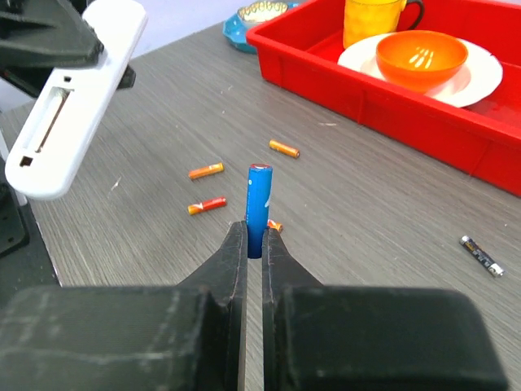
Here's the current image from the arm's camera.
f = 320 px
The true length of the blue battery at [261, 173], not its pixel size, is 4.3 cm.
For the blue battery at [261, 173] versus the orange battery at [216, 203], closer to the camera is the blue battery.
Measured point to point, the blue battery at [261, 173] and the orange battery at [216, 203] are 23.0 cm apart.
